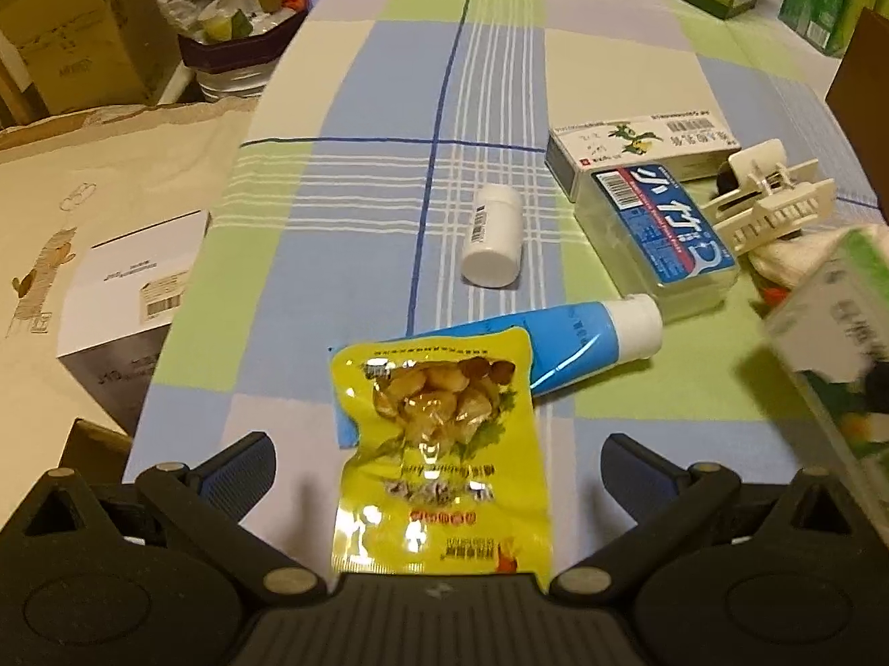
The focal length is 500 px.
Query: Measure the width of the white bottle from the image. Use metres.
Result: 0.026 metres
Query: The white carton and the blue toothpaste tube: which of them is farther from the lens?
Result: The white carton
Query: Is the white box nearer the camera than the white bottle, or is it the reverse?
Result: The white bottle
Query: Which is nearest the camera out of the yellow snack packet and the cream hair clip?
Result: The yellow snack packet
